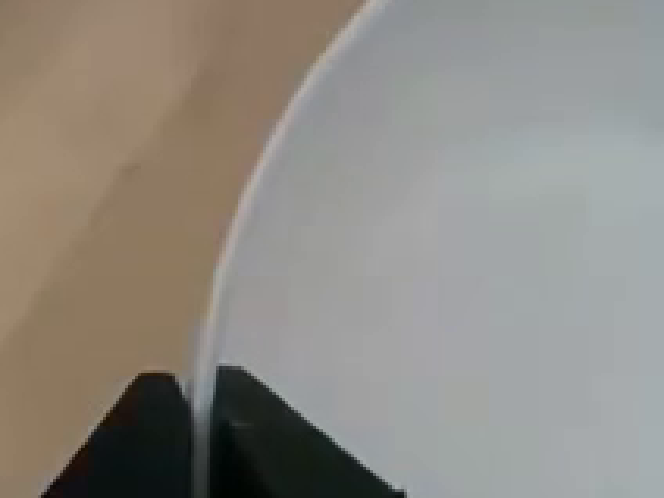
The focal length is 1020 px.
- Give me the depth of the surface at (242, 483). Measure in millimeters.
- That's 82 millimeters.
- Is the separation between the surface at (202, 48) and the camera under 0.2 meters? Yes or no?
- no
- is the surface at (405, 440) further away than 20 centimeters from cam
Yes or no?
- no
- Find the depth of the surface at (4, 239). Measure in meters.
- 0.316 meters, roughly.
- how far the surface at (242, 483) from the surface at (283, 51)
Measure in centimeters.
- I'd say 29.6 centimeters.
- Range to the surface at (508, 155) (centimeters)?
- Maybe 15.3 centimeters.
